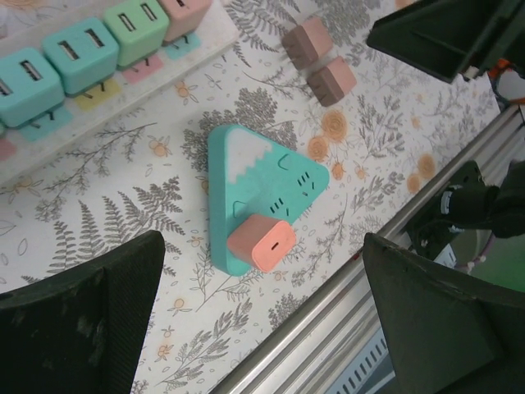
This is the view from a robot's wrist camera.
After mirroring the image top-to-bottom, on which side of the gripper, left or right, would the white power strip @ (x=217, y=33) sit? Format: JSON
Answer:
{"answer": "left"}
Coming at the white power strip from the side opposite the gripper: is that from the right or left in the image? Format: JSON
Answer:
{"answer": "left"}
